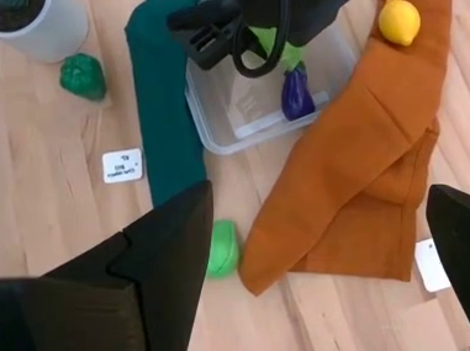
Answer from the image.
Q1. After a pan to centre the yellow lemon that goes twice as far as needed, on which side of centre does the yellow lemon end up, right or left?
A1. Left.

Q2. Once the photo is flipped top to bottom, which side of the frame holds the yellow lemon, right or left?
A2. Right.

